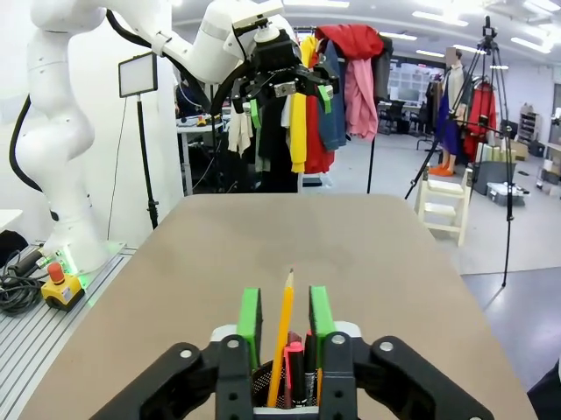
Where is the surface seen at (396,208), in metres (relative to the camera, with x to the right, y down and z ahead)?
(0.289, -0.024, 0.754)

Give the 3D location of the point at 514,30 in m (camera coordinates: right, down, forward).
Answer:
(3.975, -3.200, 3.621)

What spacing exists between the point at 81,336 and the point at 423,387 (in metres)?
0.45

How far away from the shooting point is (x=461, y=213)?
7.678 ft

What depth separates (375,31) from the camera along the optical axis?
5.246ft

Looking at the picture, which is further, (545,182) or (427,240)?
(545,182)

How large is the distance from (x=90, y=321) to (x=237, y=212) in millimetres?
429

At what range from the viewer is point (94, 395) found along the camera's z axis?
0.936 ft

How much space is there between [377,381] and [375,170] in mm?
4259

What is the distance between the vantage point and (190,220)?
0.71m

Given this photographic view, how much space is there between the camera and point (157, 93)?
1.52 m

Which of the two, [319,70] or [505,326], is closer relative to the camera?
[319,70]

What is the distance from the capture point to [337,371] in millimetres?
90

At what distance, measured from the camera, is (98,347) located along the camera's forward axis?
356 millimetres

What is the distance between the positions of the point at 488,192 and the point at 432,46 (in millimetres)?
3232

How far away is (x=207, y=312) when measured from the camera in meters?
0.43

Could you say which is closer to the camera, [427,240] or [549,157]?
[427,240]
